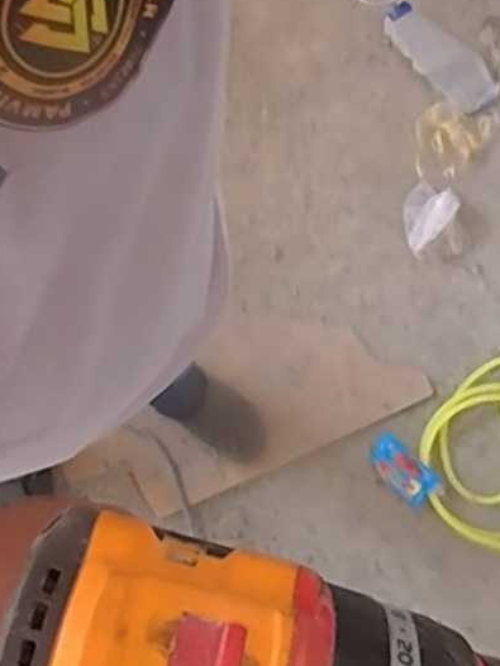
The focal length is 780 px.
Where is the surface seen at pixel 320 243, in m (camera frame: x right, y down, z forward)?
(0.138, -0.175, 1.528)

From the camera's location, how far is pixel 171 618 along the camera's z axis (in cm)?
17.2

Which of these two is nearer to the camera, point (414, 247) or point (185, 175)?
point (185, 175)

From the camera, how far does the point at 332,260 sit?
1.522 m

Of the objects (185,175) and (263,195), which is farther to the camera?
(263,195)

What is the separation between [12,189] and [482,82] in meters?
1.549

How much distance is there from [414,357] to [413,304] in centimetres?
10.6

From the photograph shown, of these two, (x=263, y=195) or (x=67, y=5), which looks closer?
(x=67, y=5)

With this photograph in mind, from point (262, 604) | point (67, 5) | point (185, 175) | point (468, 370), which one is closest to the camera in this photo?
point (262, 604)

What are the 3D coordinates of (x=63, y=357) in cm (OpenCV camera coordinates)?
(-8.6, 1.1, 35.5)

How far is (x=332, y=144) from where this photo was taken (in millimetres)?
1625

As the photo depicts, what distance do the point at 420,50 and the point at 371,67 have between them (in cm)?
10.5

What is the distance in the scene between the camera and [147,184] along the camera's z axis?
0.307m

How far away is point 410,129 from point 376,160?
0.297 ft

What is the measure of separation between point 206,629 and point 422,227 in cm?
145.0

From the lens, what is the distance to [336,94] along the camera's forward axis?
165.1cm

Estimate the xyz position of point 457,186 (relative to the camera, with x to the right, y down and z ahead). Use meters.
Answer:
(0.413, -0.293, 1.568)

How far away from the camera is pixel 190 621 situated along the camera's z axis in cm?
17.4

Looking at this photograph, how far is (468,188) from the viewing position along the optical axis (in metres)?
1.573

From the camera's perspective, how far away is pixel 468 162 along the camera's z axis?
156.1 centimetres

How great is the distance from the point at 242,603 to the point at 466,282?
1.434 m

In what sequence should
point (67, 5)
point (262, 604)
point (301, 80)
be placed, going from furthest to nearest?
1. point (301, 80)
2. point (67, 5)
3. point (262, 604)

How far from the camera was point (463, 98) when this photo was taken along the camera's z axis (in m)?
1.604
